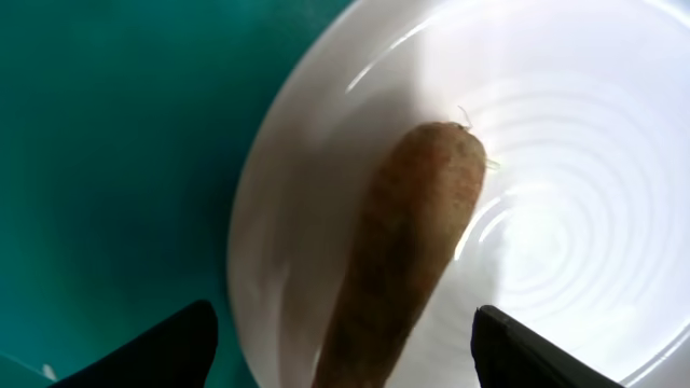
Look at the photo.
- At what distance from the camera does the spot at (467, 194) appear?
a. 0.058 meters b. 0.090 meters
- b
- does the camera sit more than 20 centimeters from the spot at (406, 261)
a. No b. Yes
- a
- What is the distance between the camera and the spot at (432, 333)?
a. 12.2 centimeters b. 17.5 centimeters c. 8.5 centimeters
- a
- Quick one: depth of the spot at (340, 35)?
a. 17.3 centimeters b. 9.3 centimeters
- b
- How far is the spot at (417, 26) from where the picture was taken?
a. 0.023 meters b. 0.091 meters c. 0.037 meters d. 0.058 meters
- b
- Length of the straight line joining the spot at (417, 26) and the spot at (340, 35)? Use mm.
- 20 millimeters
